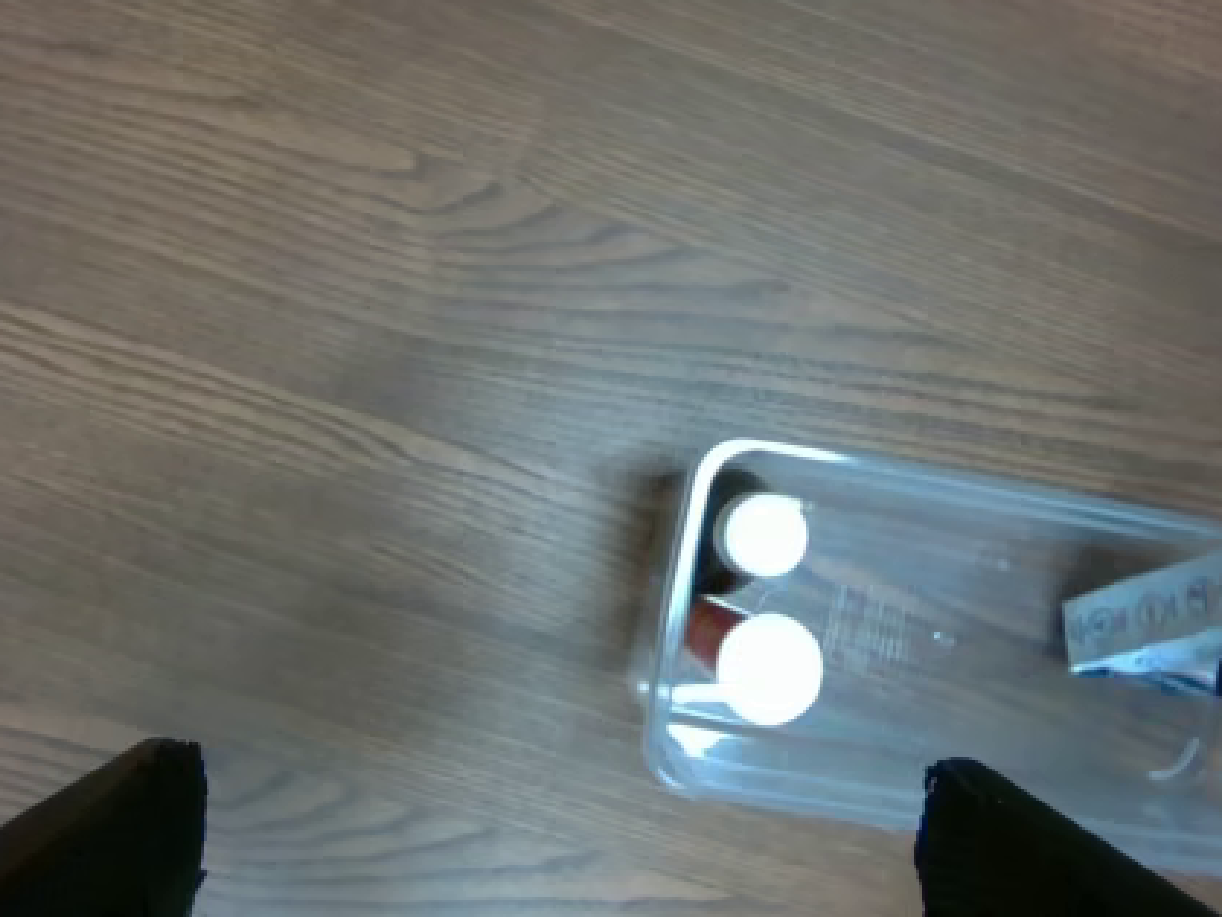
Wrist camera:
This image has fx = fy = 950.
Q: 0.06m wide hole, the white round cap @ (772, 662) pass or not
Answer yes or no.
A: Yes
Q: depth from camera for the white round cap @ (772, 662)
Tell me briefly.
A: It's 0.299m away.
